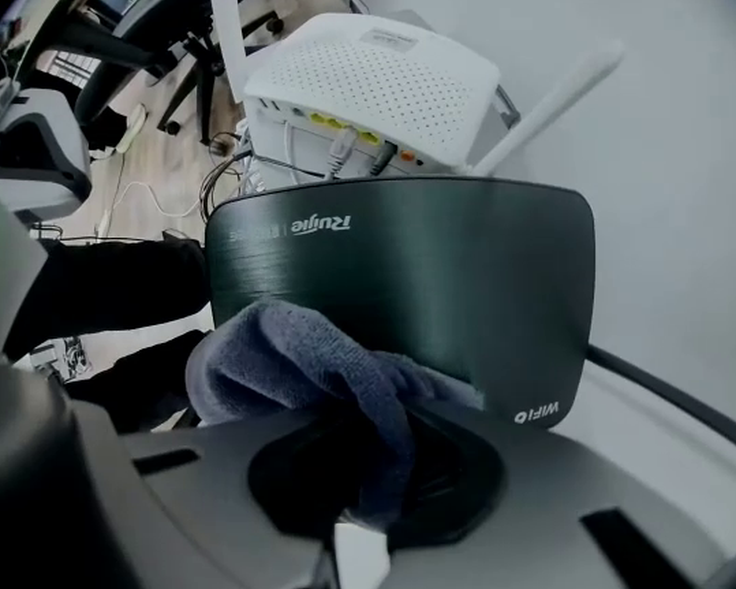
(1) What's the z-distance of pixel (434, 209) from the camera? (Unit: cm) Format: JSON
Solution: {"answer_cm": 9.9}
(2) Point to a black router, then give the depth in cm. Format: JSON
Solution: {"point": [469, 264], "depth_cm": 10.1}
(3) Tell me the distance from the viewpoint to the blue-grey cloth at pixel (301, 354). (Unit: cm) Format: JSON
Solution: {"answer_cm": 8.6}
